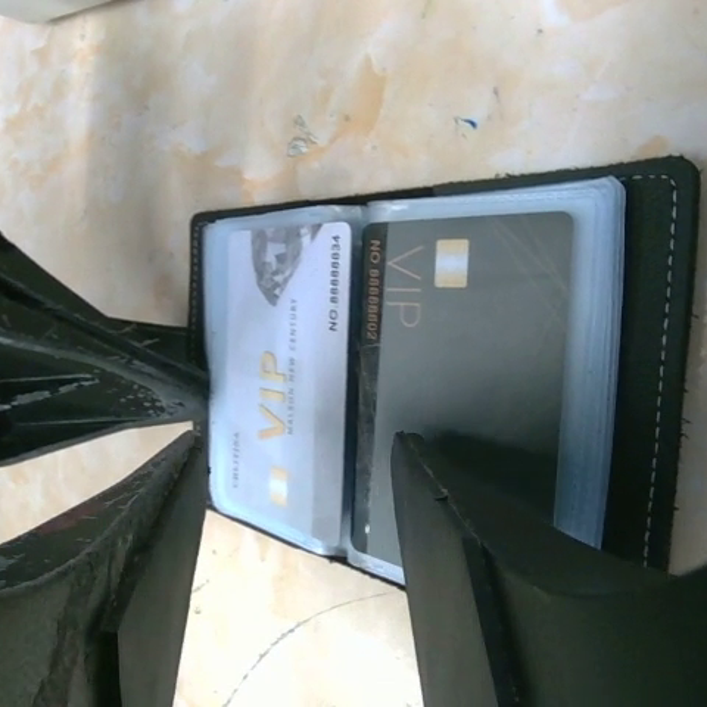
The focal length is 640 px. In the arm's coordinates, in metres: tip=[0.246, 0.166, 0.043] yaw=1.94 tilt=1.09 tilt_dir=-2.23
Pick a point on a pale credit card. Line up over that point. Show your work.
Pale credit card: pixel (277, 268)
Going straight down, the gripper lands at: (368, 436)
Gap right in the image ≈ -0.032 m
Gap up in the image ≈ 0.047 m
Image right, in the arm's axes = (cos(yaw), sin(yaw)) = (cos(1.94), sin(1.94)) = (-0.361, 0.933)
Image up, in the arm's axes = (-sin(yaw), cos(yaw)) = (-0.933, -0.361)
Move = gap right × image right + gap up × image up = -0.032 × (-0.361, 0.933) + 0.047 × (-0.933, -0.361) = (-0.032, -0.047) m
New position = tip + move = (0.246, 0.166) + (-0.032, -0.047) = (0.214, 0.119) m
Length of the move = √((-0.032)² + (-0.047)²) = 0.057 m
Already lined up (within 0.02 m)? 0.057 ≥ 0.02, so no
